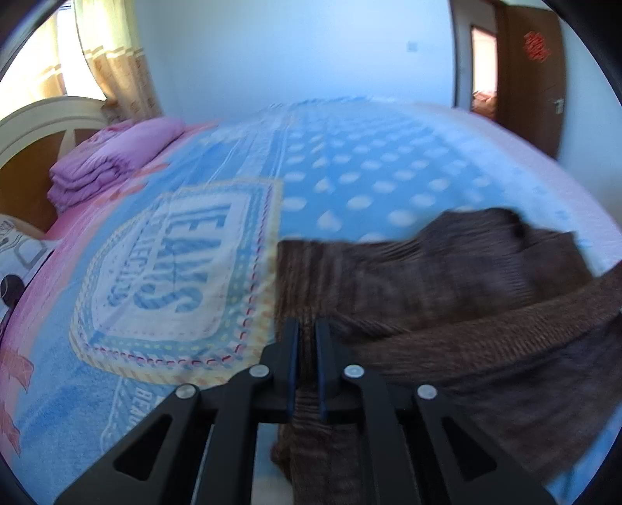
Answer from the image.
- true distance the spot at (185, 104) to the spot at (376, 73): 63.4in
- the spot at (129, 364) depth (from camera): 6.2in
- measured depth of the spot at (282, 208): 11.2in
